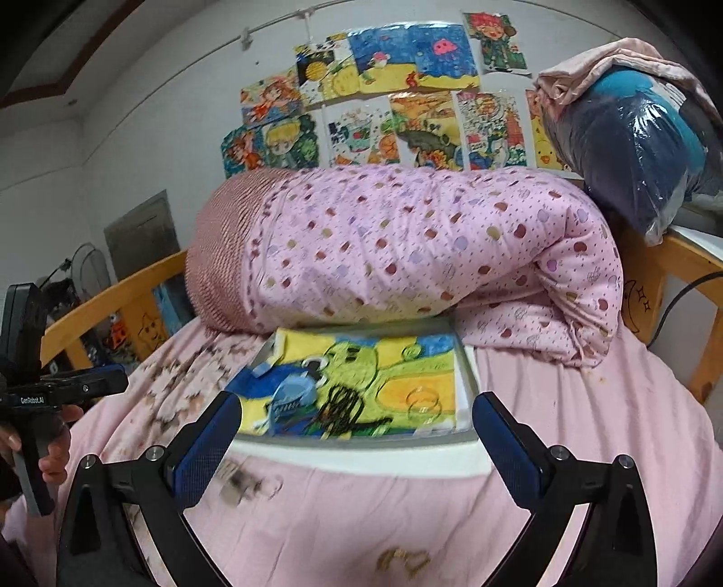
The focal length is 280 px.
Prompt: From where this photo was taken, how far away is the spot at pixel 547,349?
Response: 344mm.

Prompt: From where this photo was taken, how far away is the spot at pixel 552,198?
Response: 286mm.

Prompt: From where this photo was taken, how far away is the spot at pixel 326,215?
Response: 489mm.

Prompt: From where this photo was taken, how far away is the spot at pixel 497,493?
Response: 211mm.

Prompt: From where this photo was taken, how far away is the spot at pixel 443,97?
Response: 805mm.

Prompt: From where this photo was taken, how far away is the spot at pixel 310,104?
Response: 906mm.

